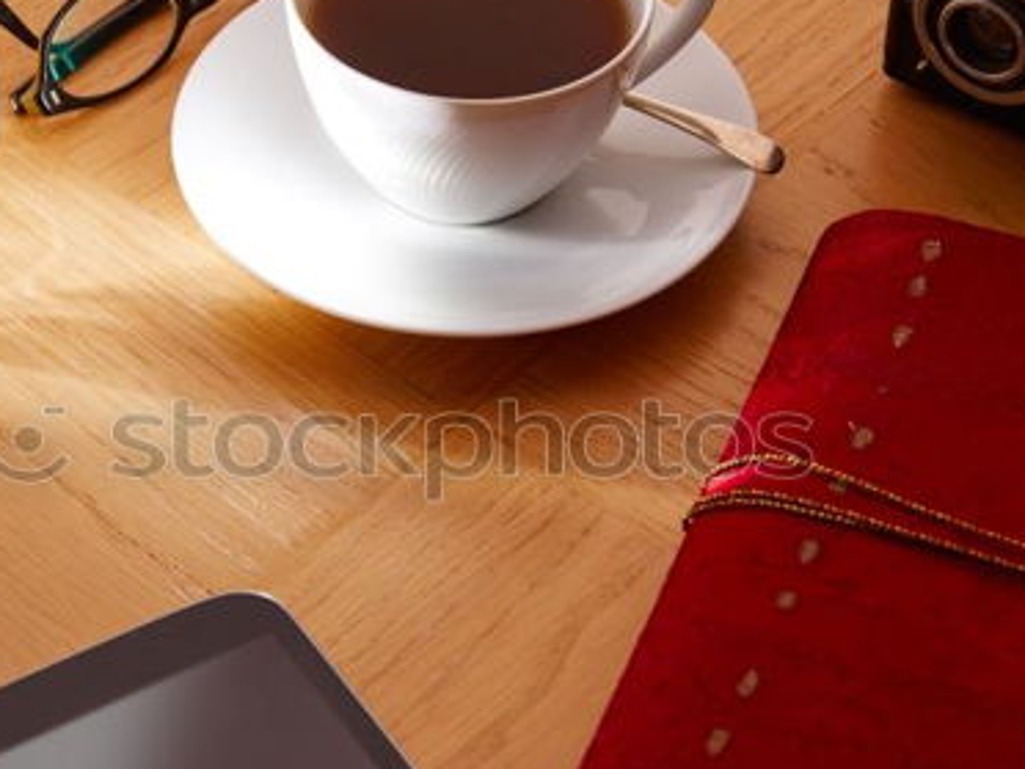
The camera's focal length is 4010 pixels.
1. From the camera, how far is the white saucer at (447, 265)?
0.999m
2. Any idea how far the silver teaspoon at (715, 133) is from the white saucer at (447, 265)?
0.079m
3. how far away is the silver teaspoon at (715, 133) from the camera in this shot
1.019m
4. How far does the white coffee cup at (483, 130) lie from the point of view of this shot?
0.972m
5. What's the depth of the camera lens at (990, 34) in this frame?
1.027m
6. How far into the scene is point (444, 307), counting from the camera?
0.987m
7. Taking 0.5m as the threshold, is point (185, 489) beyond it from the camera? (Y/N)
Y
